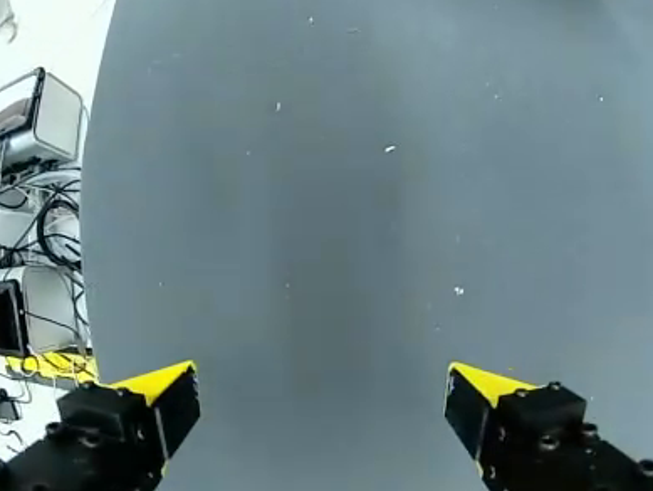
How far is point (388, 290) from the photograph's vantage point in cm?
20.6

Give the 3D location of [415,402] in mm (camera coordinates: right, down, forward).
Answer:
(56, 99, 203)

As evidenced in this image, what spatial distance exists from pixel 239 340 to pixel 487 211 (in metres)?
0.175

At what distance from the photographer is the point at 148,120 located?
211 millimetres

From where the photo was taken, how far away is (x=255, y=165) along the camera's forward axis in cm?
21.0

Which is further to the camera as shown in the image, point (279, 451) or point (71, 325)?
point (71, 325)

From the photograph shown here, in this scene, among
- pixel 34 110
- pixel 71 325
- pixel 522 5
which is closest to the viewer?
pixel 522 5

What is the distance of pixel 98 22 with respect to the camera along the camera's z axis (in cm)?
104.9

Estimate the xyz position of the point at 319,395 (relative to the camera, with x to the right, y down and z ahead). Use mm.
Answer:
(-4, 92, 202)

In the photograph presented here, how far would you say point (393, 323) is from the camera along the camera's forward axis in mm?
205

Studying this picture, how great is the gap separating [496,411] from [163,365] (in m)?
0.199

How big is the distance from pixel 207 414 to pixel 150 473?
140mm

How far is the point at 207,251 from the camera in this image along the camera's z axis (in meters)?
0.206

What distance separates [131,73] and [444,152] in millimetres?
233

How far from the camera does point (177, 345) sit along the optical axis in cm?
20.3

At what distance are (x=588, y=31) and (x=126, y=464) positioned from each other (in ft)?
1.405

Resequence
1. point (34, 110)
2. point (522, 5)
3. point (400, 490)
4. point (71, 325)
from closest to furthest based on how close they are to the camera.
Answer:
1. point (400, 490)
2. point (522, 5)
3. point (34, 110)
4. point (71, 325)

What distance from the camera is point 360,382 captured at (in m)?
0.203

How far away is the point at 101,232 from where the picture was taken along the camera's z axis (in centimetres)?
20.6

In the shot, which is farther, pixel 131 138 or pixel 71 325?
pixel 71 325

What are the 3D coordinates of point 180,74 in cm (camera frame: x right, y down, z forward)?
(-10.3, -12.0, 21.3)

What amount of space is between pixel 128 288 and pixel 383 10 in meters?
0.267

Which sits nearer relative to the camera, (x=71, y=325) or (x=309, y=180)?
(x=309, y=180)
